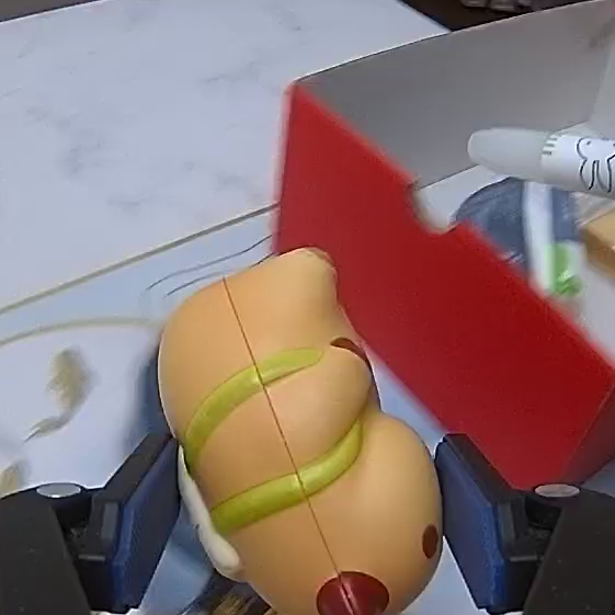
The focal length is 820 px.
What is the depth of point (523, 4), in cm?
241.0
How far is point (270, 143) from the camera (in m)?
0.536
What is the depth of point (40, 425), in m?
0.362
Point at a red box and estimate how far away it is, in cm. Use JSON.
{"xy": [549, 393], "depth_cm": 30.7}
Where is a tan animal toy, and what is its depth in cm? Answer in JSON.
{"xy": [306, 491], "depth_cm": 13.2}
